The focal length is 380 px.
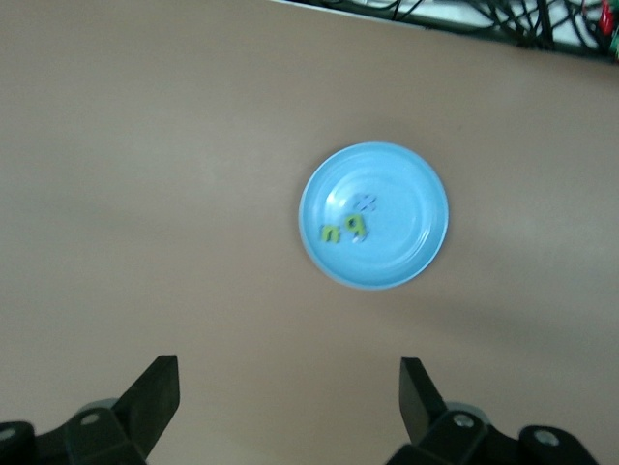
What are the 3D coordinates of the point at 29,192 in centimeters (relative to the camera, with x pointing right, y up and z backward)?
(-45.1, 7.1, -59.2)

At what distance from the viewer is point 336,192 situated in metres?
0.533

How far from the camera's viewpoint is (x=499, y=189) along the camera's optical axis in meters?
0.513

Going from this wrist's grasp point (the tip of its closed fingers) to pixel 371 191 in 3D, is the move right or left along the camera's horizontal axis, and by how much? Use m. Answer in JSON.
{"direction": "right", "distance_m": 0.094}

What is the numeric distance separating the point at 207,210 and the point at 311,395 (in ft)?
1.053

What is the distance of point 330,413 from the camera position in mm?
566

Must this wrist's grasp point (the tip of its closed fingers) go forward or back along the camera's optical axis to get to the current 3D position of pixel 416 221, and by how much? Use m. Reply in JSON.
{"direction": "forward", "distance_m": 0.358}

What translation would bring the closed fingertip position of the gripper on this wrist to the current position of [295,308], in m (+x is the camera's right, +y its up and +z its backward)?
(-0.015, -0.045, -0.395)

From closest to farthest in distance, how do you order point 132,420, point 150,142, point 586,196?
point 132,420, point 586,196, point 150,142

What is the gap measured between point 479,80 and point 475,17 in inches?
3.31

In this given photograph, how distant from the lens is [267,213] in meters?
0.553

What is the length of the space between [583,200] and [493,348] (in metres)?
0.237

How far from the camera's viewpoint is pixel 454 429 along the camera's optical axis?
101 millimetres

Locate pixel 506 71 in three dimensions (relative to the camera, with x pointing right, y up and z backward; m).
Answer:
(0.261, 0.223, -0.501)

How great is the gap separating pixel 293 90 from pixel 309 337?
361 mm

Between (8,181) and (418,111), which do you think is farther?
(8,181)

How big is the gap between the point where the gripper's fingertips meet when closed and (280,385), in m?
0.441

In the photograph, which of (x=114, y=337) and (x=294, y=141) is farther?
(x=114, y=337)

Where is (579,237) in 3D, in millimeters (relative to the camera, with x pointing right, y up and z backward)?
(365, -2, -507)

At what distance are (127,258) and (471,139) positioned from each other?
21.22 inches

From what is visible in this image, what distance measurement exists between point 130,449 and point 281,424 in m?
0.548

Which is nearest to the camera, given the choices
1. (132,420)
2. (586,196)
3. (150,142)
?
(132,420)

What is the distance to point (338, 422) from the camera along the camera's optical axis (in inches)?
22.28

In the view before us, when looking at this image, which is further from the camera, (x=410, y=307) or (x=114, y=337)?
(x=114, y=337)

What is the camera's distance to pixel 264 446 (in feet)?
1.913

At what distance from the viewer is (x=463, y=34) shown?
0.506m

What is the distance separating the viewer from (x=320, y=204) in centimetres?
53.4
